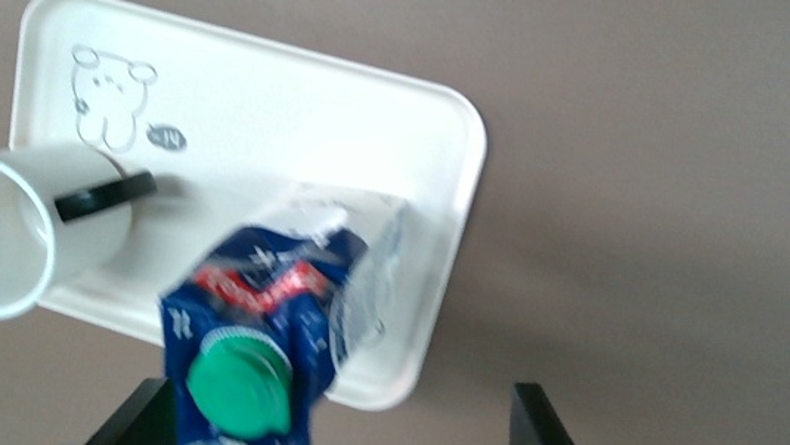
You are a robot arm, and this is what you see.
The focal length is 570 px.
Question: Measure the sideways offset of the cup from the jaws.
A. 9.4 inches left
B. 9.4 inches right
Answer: A

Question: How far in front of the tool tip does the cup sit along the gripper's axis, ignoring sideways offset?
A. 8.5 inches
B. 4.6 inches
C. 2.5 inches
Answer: A

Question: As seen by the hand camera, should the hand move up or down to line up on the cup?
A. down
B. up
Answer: B

